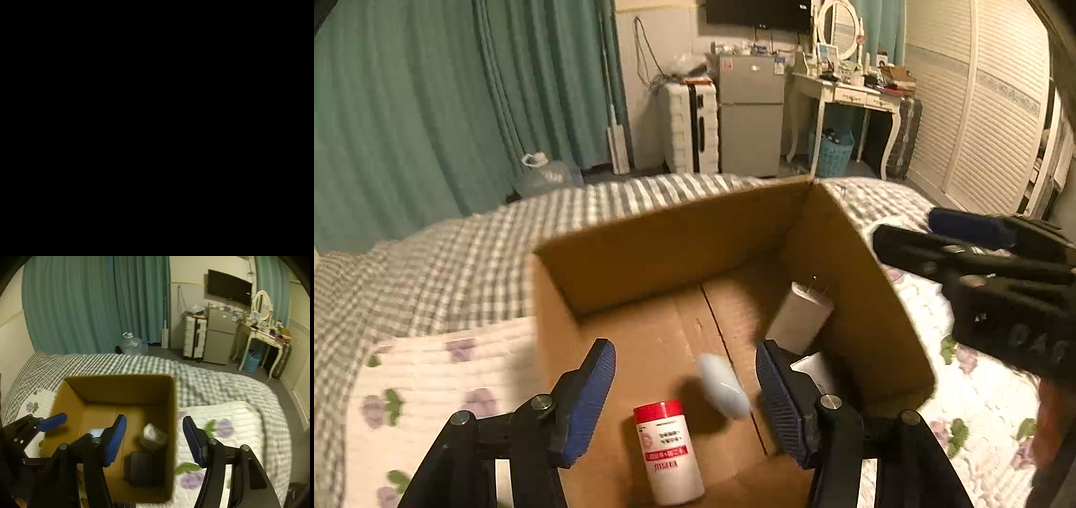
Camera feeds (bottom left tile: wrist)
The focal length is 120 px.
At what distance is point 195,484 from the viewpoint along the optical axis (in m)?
0.16

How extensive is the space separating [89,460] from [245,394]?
0.38 meters

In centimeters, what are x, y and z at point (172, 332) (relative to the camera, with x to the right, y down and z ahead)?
(30.1, -90.5, 184.9)

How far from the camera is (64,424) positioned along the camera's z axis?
184mm

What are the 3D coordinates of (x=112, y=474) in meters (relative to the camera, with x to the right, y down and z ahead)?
(-0.087, 0.178, 0.184)

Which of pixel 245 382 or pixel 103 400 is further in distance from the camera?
pixel 245 382

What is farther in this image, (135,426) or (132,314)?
(132,314)

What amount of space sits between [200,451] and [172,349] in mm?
2082

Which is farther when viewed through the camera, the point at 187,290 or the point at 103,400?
the point at 187,290

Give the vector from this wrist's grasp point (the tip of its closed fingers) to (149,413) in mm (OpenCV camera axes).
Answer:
(-12, 24, 129)

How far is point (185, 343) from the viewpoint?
4.935 ft

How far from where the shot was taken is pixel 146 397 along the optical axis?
239 mm

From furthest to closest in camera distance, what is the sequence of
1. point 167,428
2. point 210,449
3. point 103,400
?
point 103,400 > point 167,428 > point 210,449

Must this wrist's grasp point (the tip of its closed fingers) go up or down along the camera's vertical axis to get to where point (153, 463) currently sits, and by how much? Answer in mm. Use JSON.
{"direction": "down", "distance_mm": 96}

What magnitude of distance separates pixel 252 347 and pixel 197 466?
206.2 cm

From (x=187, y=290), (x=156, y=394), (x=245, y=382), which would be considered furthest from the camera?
(x=187, y=290)

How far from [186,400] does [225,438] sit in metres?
0.13

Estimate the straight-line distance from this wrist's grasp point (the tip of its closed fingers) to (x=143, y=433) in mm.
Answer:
78

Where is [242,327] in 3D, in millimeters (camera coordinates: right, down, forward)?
(1294, -866, 1251)

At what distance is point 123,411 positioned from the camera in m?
0.27

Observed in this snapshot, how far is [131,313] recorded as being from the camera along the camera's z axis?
1.79 m

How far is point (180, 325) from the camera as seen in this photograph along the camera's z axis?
1.73 meters

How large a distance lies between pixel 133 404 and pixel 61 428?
17.5 centimetres

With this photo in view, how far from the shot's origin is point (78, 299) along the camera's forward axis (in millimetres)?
888

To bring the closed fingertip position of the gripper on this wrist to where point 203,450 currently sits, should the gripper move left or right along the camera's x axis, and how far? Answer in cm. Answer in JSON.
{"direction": "right", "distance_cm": 3.1}

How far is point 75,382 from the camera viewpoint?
20.1 cm

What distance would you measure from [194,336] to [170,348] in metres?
0.67
